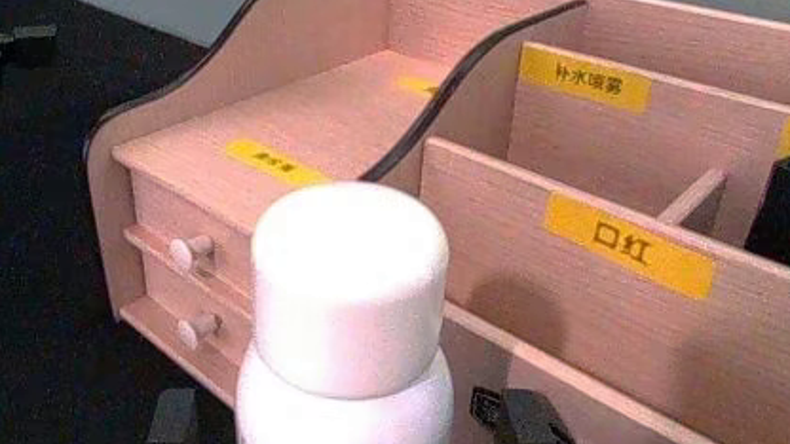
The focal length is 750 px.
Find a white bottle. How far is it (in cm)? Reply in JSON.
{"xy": [344, 386], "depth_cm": 13.0}
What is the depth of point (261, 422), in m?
0.139
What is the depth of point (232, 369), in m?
0.299
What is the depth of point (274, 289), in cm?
12.7
